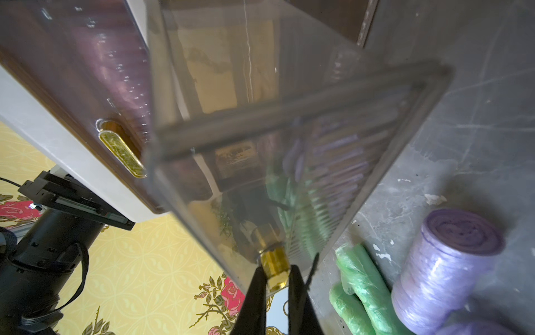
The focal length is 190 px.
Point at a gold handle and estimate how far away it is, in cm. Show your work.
Location: (114, 136)
Endpoints: (114, 155), (131, 140)
Span in pixels = sqrt((131 - 114)^2 + (155 - 140)^2) = 23 px
Real span ≈ 1.8 cm
Distance = focal length * real span / span in pixels = 190 * 1.8 / 23 = 14.9 cm
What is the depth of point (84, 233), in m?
0.23
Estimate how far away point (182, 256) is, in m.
0.73
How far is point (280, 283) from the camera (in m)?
0.09
